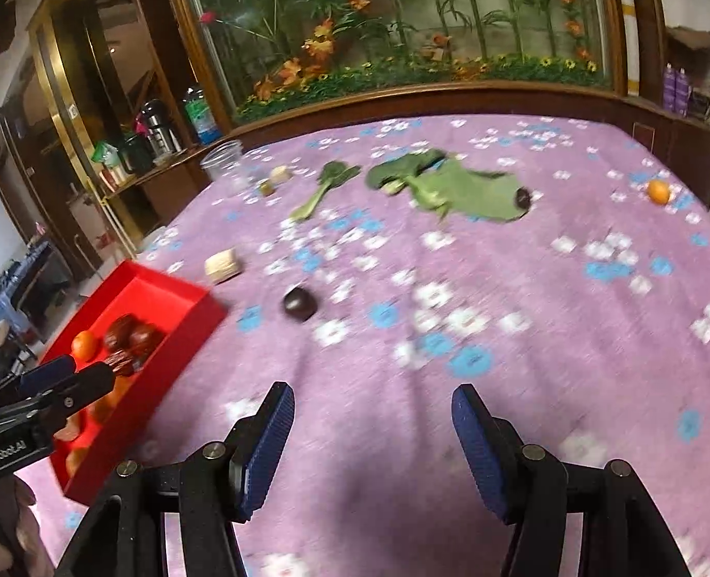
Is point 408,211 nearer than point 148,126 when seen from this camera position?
Yes

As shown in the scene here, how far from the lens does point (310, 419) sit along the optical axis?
183 mm

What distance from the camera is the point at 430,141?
18.84 inches

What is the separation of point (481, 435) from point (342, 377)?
0.13 m

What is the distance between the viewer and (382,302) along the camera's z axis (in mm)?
239

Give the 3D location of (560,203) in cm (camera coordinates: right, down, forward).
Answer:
(22.0, -9.6, 28.1)

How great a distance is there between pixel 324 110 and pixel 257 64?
42.7cm

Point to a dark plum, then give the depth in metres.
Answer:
(300,303), 0.236 metres

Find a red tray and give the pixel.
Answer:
(191, 306)

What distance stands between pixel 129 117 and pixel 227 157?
1.97m

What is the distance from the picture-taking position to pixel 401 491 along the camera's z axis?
0.451 feet

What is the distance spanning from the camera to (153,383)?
0.21 metres

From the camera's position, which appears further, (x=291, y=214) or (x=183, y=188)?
(x=183, y=188)

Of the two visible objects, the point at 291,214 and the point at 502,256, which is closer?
the point at 502,256

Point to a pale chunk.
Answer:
(224, 265)

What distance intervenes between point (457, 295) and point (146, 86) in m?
2.23

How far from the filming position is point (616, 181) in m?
0.29

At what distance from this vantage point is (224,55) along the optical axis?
1.11 m

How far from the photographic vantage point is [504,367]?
17.4cm

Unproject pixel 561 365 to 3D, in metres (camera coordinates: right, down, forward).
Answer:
(0.128, 0.046, 0.162)

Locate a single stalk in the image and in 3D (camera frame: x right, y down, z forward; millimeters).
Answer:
[325,185], at (-41, -139, 410)
